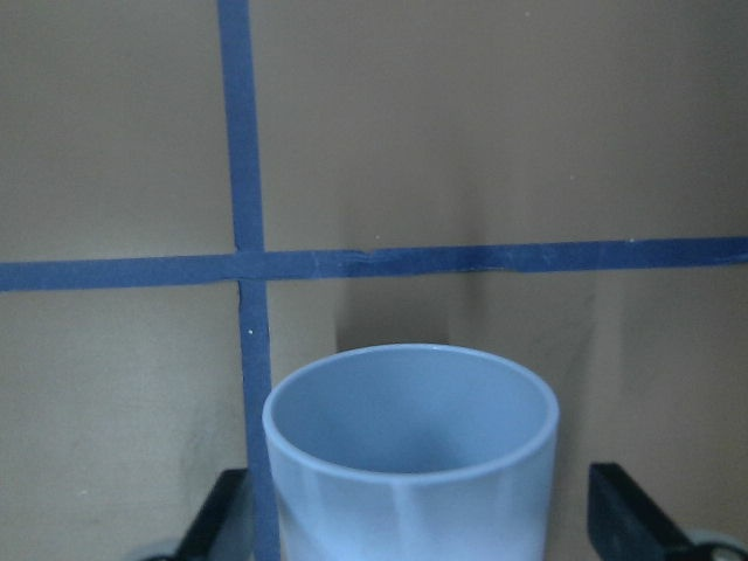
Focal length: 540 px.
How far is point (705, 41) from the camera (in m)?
0.17
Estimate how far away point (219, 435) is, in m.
0.19
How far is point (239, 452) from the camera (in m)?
0.20
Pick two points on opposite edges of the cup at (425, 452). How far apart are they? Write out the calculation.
Real span ≈ 7.5 cm
Opposite edges: (269, 452), (553, 452)
Span in pixels = 553 − 269 = 284 px
